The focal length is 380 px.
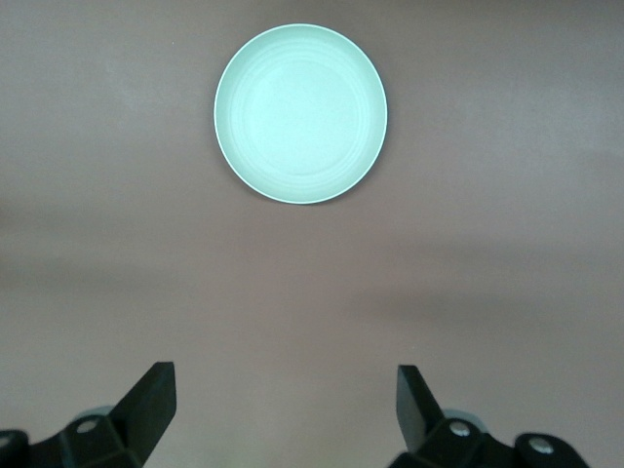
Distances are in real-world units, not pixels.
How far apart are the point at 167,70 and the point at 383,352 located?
51.2cm

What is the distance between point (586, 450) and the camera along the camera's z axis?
62.5 centimetres

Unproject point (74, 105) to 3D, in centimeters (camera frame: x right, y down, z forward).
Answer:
(-32.8, -17.7, 51.1)

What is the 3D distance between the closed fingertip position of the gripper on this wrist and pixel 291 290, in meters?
0.403

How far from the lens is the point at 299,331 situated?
22.80 inches

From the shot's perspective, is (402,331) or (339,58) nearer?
(339,58)

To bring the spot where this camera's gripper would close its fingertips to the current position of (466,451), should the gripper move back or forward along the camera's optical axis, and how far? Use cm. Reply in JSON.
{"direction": "back", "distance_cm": 6.9}

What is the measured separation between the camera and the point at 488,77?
50.2 cm

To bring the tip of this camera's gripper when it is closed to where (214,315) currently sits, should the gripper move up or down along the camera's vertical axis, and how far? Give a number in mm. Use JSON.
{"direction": "down", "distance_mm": 62}

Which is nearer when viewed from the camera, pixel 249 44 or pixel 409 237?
pixel 249 44

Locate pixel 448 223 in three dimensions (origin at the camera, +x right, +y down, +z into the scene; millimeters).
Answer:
(194, -17, 543)

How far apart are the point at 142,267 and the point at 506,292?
0.546 m

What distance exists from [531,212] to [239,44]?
18.45 inches

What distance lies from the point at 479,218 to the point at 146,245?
0.485 m

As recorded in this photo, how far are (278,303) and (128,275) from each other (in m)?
0.228

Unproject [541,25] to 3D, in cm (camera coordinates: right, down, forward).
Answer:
(29.7, -27.4, 48.9)

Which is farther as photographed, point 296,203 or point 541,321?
point 541,321

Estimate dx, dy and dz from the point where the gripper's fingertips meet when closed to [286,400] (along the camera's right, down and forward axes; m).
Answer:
(-0.035, 0.206, 0.442)

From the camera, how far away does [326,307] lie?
0.571 metres

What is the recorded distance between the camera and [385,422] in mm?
614

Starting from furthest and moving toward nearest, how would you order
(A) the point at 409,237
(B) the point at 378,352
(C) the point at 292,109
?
(B) the point at 378,352 → (A) the point at 409,237 → (C) the point at 292,109

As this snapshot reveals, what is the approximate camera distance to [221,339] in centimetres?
58.3

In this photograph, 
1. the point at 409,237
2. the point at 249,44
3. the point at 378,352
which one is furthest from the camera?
the point at 378,352

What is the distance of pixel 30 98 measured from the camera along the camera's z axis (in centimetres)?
50.9

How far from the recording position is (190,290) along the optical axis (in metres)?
0.566

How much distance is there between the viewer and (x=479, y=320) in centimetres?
57.5

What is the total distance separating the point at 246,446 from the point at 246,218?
0.385 m
